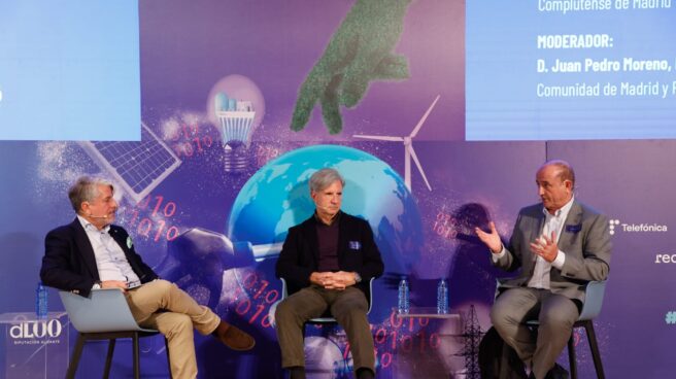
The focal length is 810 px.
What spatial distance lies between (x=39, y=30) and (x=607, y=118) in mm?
3847

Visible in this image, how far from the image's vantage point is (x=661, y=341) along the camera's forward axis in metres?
5.39

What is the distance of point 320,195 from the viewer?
495 cm

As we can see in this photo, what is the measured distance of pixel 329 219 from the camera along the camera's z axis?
5.03 m

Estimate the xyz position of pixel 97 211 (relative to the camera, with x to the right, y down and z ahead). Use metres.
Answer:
(-1.36, 0.13, 4.55)

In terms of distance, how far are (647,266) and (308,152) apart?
240cm

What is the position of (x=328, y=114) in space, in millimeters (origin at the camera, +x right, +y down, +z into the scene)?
(-66, -503, 5430)

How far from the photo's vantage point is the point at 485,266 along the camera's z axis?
547 centimetres

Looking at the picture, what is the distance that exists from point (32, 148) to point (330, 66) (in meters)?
2.05

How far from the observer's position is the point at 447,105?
544 centimetres

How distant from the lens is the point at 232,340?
4797 millimetres

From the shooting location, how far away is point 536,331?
4773 mm

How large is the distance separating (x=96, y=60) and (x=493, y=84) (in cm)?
267

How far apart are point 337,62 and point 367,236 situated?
1240 millimetres

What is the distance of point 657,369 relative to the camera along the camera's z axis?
5398 mm

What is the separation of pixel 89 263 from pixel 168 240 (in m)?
0.97

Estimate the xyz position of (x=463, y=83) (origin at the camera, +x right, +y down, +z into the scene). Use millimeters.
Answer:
(846, -714, 5445)

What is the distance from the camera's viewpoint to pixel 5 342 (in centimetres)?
489
